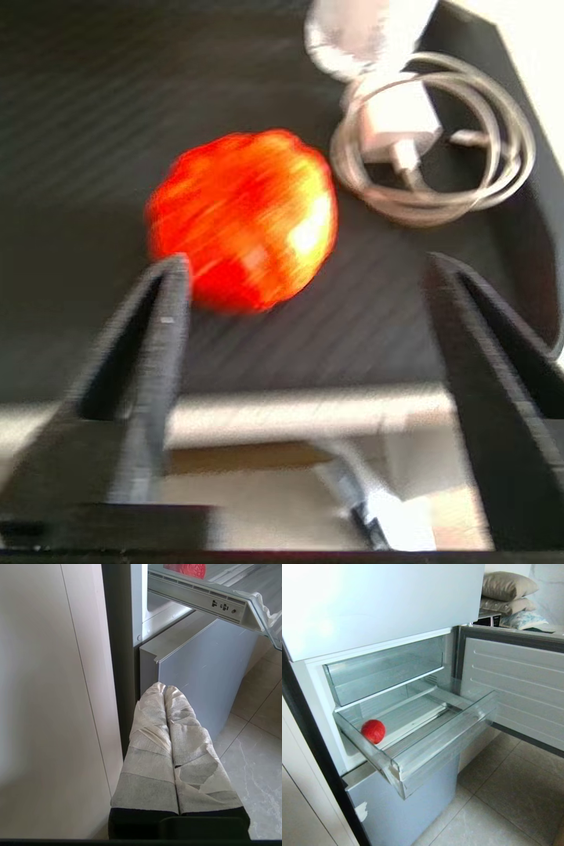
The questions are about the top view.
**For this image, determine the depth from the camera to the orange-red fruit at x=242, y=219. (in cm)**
Approx. 19.8 centimetres

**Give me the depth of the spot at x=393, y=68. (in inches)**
Approx. 12.4 inches

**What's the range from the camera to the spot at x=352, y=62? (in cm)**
Approx. 31.1 centimetres

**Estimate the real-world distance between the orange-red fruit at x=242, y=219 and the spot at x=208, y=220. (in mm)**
Approx. 14 millimetres

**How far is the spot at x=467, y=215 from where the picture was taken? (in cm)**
Approx. 28.6 centimetres

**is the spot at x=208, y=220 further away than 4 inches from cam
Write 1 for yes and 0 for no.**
1

